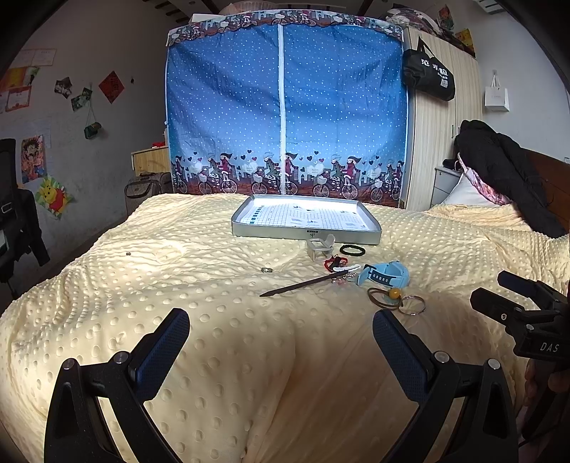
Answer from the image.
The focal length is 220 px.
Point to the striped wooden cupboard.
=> (438, 142)
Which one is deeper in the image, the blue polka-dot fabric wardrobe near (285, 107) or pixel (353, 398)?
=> the blue polka-dot fabric wardrobe near (285, 107)
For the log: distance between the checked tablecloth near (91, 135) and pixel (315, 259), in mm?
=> not found
